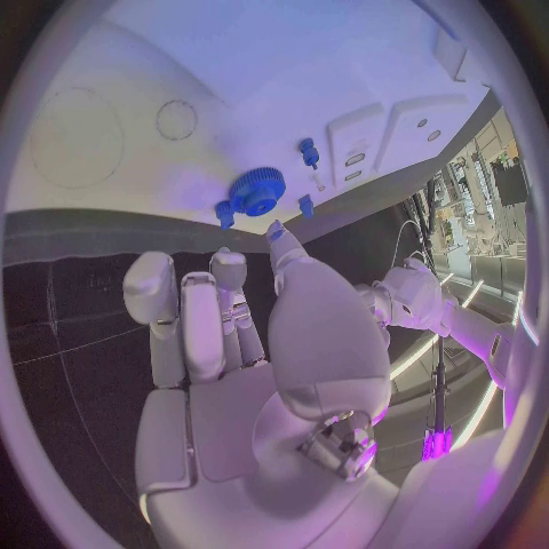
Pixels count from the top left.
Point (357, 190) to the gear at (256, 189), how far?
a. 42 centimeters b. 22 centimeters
b.

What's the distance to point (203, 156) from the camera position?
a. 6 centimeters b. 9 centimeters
b.

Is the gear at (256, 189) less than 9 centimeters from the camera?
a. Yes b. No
b.

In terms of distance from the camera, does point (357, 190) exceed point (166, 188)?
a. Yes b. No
a.

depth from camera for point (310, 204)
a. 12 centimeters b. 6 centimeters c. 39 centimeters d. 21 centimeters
d.

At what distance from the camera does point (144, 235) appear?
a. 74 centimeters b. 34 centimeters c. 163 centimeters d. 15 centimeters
d.

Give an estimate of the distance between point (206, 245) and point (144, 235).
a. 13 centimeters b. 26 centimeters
a.

